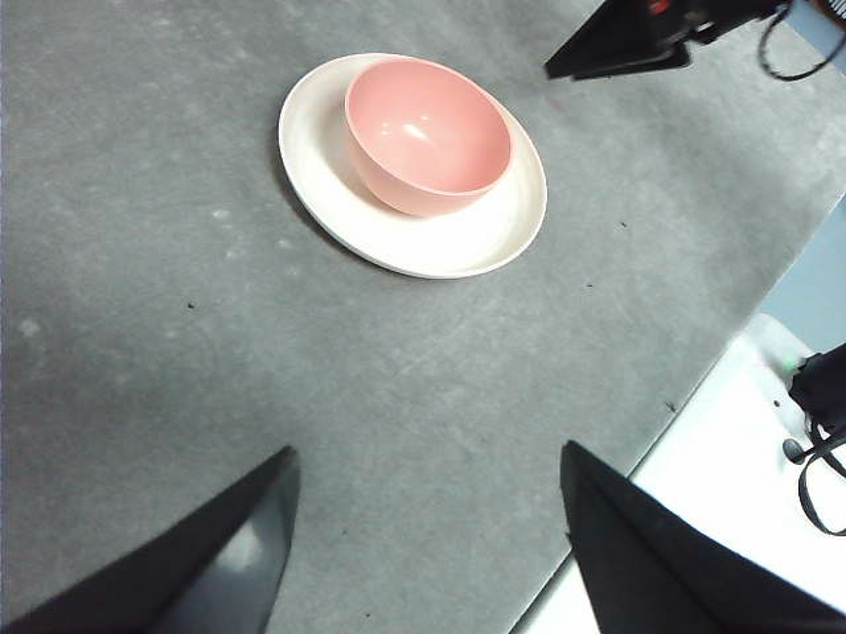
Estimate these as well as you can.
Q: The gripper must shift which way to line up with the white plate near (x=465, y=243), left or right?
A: Should be right.
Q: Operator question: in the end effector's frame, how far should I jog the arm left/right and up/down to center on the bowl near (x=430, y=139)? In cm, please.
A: Shift 0.3 cm left and 3.8 cm up.
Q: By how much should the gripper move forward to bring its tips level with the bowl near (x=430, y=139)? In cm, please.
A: 38.3 cm along the approach axis.
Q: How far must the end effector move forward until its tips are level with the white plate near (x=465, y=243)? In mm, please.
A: Still 324 mm.
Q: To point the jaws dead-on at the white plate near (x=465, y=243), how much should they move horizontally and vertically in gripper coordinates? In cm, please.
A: Shift 2.3 cm right and 3.1 cm down.
